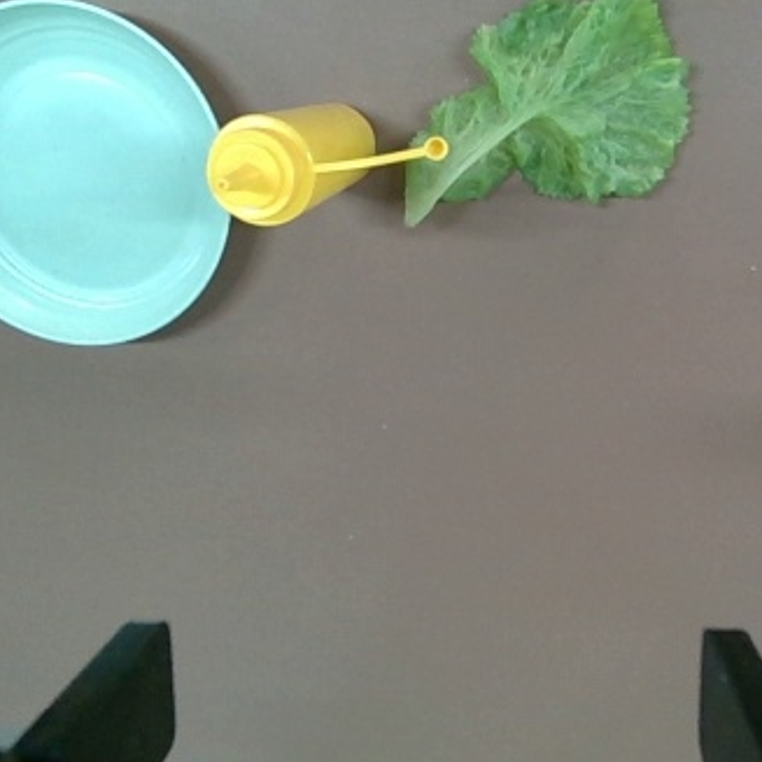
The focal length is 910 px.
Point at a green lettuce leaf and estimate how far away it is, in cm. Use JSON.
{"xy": [579, 108], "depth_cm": 48.5}
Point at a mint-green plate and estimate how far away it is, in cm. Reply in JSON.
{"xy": [57, 140], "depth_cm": 53.2}
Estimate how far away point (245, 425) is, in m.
0.577
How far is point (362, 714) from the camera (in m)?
0.630
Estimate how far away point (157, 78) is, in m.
0.507
